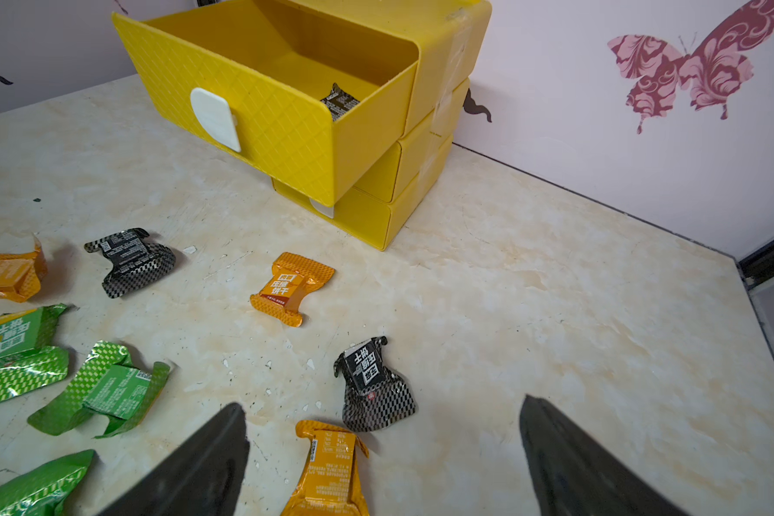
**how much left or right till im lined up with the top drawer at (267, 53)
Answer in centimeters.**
12.9 left

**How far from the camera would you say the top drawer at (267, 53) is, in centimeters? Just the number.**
30.9

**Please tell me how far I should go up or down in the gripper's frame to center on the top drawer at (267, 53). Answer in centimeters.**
12.4 up

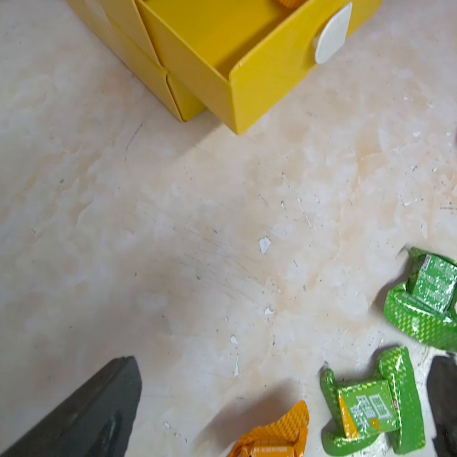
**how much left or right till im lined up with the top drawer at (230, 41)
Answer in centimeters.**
3.7 left

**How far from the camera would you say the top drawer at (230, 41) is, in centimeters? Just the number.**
25.7

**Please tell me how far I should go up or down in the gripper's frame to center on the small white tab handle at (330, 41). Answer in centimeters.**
8.0 up

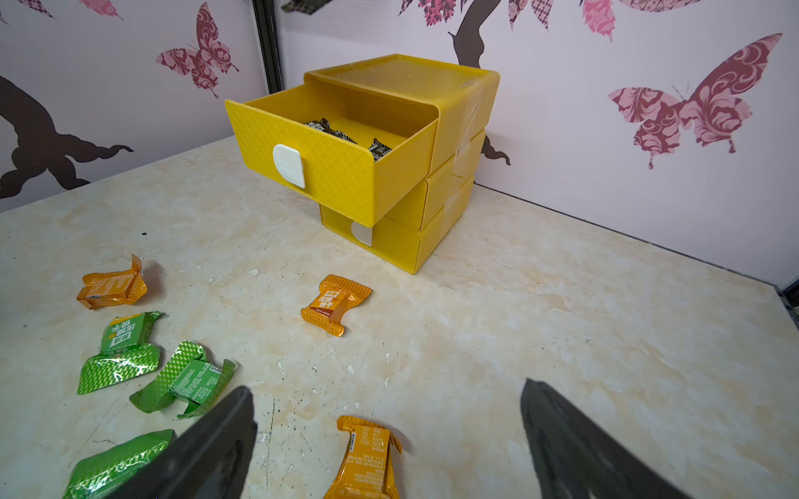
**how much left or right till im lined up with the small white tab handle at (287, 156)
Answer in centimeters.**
9.4 left

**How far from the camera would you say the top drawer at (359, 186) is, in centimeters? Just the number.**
23.0

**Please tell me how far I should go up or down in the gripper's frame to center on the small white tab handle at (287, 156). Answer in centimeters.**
3.8 up

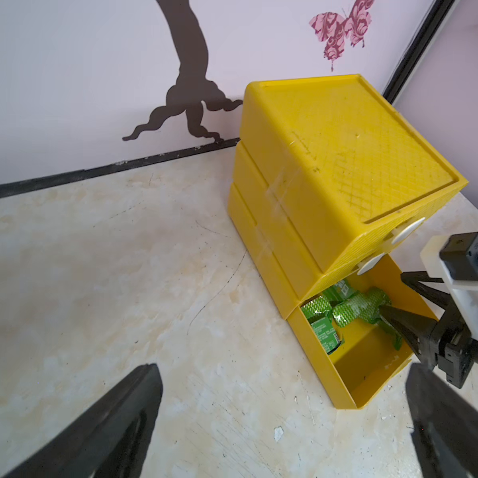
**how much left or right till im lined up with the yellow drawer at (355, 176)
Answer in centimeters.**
7.5 right

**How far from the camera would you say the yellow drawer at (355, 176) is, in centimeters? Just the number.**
25.8

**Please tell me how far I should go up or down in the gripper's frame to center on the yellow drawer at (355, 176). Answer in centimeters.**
1.4 up

